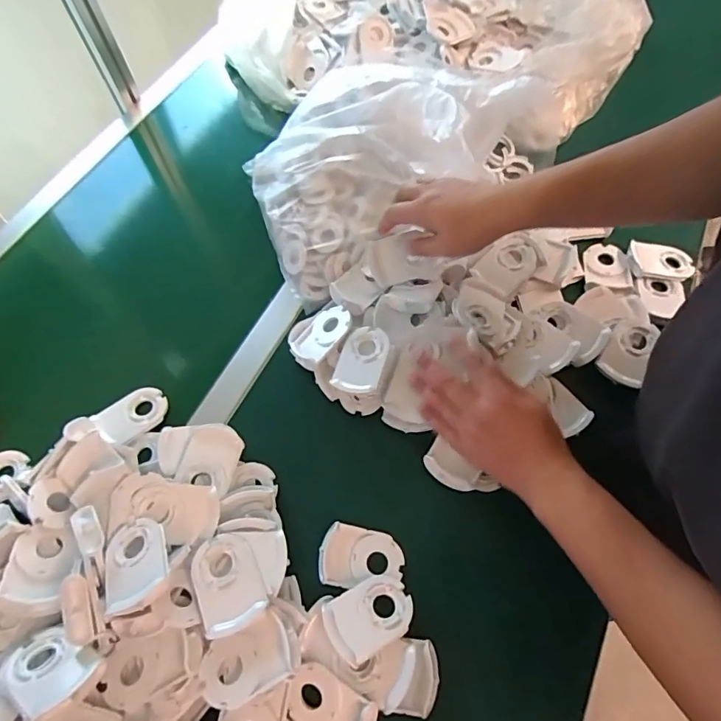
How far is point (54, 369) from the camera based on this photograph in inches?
50.01

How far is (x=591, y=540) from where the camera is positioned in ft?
1.24

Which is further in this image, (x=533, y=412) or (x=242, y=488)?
(x=242, y=488)

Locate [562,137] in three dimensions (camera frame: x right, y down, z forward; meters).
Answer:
(0.309, -0.341, 0.721)

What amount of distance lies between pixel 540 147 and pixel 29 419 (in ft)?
4.38

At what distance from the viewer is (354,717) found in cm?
41.1

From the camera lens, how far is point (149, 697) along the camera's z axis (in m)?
0.40

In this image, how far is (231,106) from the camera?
1063 mm

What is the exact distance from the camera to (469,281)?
22.35 inches

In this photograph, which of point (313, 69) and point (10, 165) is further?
point (10, 165)

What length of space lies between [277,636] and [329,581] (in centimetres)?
7.2

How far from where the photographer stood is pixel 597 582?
37.1 cm

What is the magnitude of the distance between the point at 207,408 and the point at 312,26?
71.8 cm

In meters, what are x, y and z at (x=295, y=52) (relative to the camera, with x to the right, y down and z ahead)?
(-0.112, -0.529, 0.812)

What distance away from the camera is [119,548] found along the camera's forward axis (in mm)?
435

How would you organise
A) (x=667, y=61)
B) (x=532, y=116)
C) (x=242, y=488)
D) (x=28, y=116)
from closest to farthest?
(x=242, y=488)
(x=532, y=116)
(x=667, y=61)
(x=28, y=116)

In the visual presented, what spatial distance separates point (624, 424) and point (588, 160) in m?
0.27

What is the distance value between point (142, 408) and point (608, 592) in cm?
51.3

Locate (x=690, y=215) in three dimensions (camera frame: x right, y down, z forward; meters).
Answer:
(0.292, -0.128, 0.418)

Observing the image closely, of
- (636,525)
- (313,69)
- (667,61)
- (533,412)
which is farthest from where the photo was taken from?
(667,61)

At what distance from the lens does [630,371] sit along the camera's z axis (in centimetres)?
54.2

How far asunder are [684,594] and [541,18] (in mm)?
829

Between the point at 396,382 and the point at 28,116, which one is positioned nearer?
the point at 396,382
